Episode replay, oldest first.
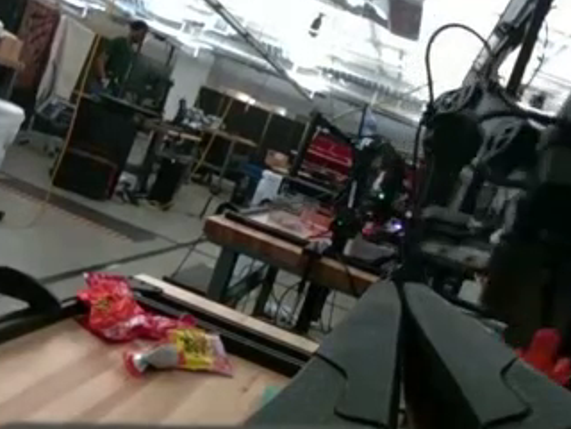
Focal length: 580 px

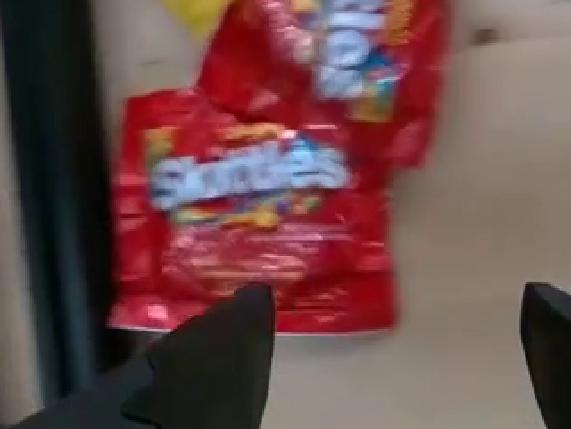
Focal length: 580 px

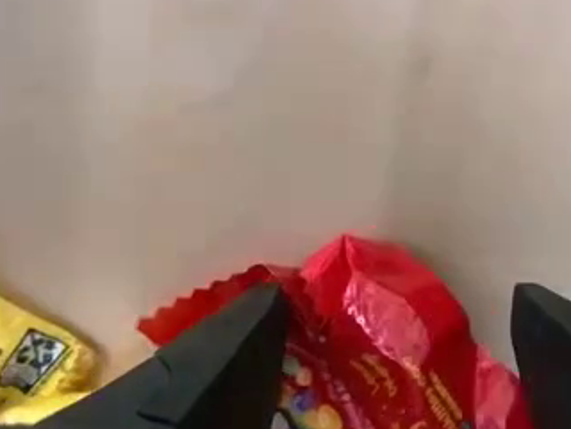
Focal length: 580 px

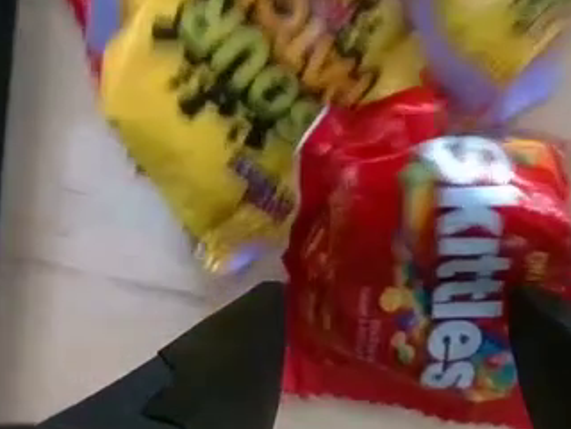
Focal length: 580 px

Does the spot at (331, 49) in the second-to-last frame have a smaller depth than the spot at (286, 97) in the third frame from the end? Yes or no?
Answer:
Yes
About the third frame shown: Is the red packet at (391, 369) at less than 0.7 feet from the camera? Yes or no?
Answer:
Yes
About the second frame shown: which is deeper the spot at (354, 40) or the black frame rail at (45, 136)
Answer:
black frame rail at (45, 136)
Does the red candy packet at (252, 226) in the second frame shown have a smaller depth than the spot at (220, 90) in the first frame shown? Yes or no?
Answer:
Yes
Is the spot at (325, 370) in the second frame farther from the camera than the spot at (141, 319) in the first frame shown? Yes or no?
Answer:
No
